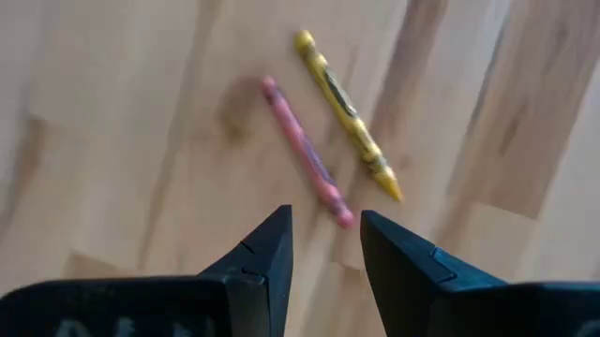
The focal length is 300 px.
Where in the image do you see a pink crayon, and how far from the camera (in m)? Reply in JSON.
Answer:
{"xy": [302, 150], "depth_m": 0.150}

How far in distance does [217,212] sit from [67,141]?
0.302 ft

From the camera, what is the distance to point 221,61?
153 mm

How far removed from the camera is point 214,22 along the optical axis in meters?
0.153

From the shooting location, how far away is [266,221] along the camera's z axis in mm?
91

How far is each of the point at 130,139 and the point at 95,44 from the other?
0.054m

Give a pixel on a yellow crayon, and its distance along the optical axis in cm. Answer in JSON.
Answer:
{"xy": [347, 114], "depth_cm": 14.7}

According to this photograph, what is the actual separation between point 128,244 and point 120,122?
6.5 cm

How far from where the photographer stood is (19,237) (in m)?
0.167

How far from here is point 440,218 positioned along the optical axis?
0.146m

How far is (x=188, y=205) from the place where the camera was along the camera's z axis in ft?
0.516

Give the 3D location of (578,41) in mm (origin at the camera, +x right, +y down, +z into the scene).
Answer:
(125, -58, 137)

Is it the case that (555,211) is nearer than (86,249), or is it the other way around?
(555,211)

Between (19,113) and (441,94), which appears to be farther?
(19,113)

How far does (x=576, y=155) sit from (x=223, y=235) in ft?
0.567

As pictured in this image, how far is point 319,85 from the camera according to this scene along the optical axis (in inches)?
5.88

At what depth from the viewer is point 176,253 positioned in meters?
0.159

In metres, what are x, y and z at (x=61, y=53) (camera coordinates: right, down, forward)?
(-0.131, -0.062, 0.161)
